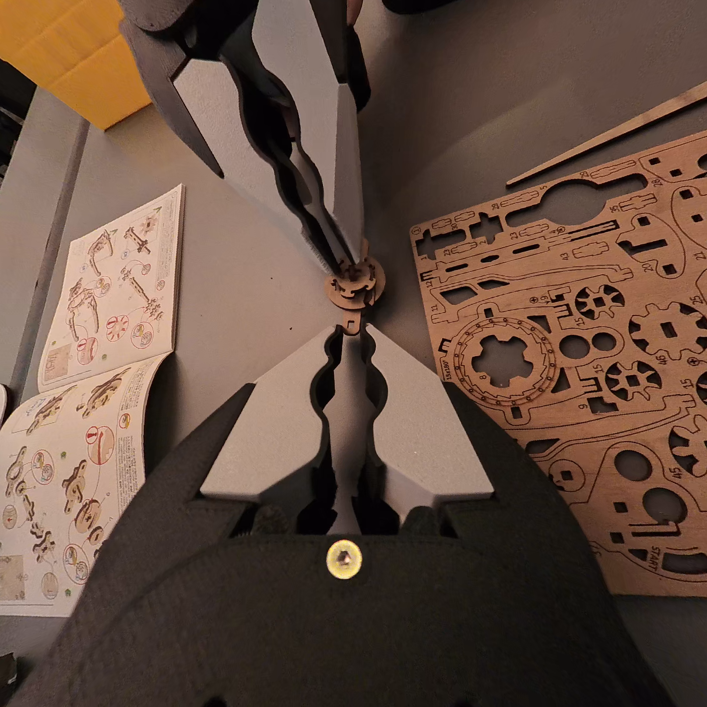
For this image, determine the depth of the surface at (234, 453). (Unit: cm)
About 7.3cm.

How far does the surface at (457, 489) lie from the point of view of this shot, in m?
It's roughly 0.064m from the lens.

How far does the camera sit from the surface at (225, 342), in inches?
7.4in from the camera.

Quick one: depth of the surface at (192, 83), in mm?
Somewhere near 123mm.

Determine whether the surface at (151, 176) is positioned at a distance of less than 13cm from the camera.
no

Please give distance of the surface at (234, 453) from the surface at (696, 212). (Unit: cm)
Around 19.1cm.

